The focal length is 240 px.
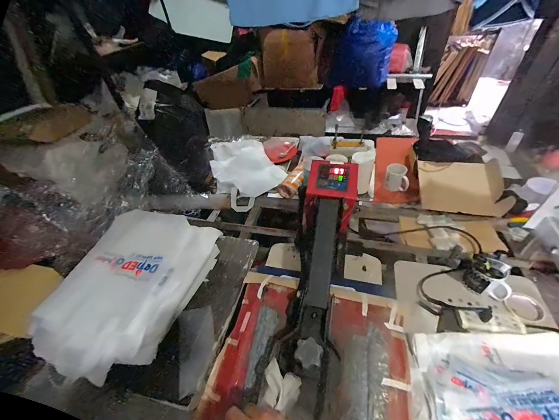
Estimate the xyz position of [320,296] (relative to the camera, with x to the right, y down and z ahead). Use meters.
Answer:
(0.090, 0.188, 0.535)

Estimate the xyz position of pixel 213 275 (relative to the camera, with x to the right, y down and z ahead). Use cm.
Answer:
(-23.6, 23.5, 87.5)

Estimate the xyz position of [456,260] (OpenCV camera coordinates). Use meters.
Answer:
(0.591, 0.167, 0.814)

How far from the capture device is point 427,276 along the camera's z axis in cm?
78.7

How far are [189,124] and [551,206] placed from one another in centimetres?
156.7

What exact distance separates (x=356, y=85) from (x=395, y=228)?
4.817ft

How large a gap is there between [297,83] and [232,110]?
58.1 centimetres

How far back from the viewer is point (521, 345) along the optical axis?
0.612m

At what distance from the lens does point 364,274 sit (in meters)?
0.818

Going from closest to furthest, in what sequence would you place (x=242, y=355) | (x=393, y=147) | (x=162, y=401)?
(x=242, y=355), (x=162, y=401), (x=393, y=147)

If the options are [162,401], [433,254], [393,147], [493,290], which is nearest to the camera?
[162,401]

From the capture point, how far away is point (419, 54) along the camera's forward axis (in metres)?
2.074

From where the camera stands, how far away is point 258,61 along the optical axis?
1.887 meters

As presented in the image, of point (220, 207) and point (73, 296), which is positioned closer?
point (73, 296)

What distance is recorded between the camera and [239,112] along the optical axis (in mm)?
2084

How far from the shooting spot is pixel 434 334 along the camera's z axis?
661mm

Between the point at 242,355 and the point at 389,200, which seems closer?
the point at 242,355

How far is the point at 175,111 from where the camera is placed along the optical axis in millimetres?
1104

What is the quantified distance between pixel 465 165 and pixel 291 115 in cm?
135.5

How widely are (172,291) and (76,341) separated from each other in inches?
12.34

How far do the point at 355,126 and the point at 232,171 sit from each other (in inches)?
53.72

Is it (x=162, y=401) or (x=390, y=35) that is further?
(x=390, y=35)

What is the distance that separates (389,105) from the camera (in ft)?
6.947
